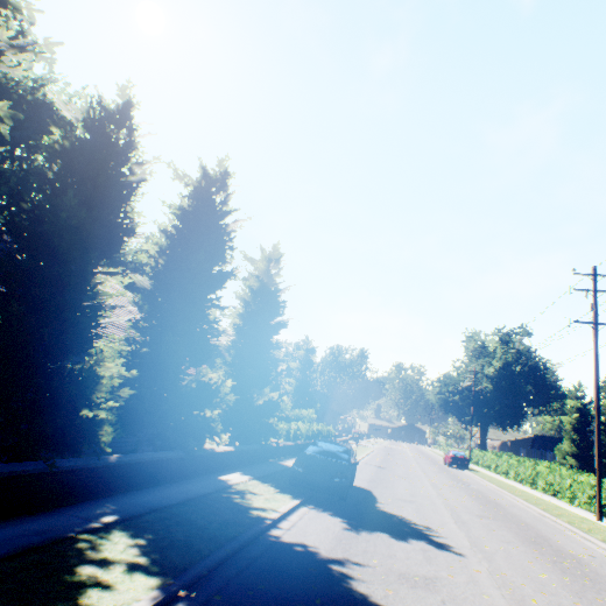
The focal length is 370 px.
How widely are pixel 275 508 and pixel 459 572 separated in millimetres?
4200

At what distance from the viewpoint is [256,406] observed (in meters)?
17.4

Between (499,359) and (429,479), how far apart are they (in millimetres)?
45456

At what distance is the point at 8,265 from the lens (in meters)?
7.68

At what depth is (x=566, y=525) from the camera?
1299 cm

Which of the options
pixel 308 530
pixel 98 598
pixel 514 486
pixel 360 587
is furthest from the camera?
pixel 514 486

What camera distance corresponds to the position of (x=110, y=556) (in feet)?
16.1

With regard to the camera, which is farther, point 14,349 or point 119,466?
point 119,466

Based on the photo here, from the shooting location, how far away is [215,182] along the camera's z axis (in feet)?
45.3

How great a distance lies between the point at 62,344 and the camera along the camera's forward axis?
24.8 ft

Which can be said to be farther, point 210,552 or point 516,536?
point 516,536

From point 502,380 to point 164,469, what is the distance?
2354 inches

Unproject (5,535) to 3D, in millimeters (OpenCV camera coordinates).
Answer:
(-4127, 3234, 5094)

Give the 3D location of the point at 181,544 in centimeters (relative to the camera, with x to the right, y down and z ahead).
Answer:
(-191, 381, 568)

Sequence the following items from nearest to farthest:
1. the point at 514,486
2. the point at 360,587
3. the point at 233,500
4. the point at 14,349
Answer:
the point at 360,587
the point at 14,349
the point at 233,500
the point at 514,486

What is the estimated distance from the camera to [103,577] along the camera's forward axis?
434cm

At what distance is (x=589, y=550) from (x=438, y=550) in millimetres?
5930

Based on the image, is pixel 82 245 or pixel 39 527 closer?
pixel 39 527

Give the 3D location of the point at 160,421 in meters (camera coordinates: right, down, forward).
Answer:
(-4.15, 3.47, 10.79)

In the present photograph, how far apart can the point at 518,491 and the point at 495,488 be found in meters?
1.24

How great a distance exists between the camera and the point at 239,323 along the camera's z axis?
1720 cm

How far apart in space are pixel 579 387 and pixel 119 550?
55.9m

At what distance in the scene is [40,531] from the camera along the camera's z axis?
5.38m
